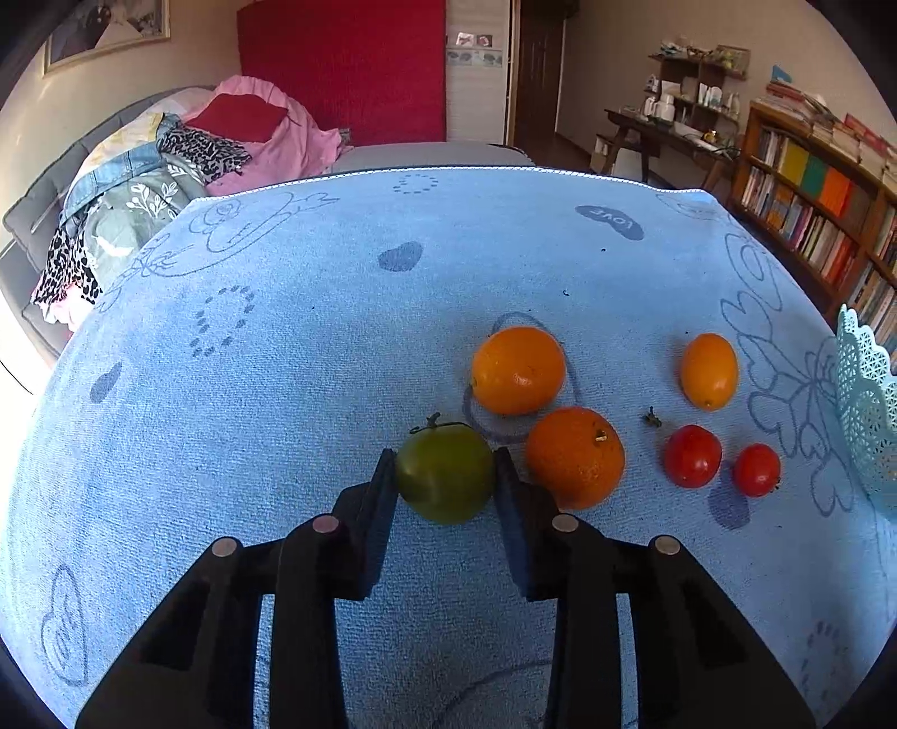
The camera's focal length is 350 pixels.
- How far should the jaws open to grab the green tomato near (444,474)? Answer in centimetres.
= 3.4
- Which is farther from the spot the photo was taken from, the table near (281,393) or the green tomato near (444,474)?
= table
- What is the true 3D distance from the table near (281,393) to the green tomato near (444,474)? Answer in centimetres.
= 9.7
